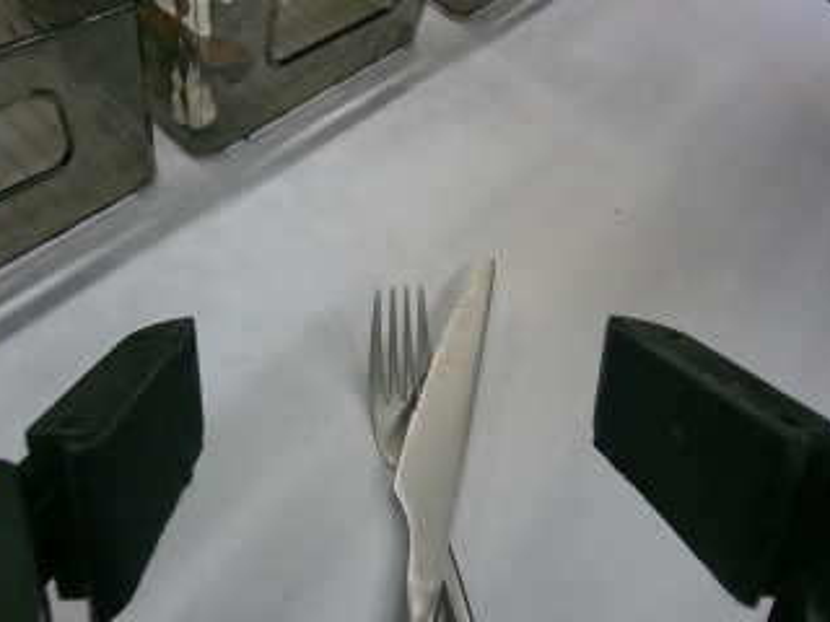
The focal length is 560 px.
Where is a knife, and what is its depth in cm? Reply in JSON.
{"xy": [434, 452], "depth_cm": 18.9}
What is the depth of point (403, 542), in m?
0.174
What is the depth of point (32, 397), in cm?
17.3
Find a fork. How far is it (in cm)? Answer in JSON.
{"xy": [395, 374], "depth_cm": 20.1}
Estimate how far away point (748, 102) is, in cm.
34.1
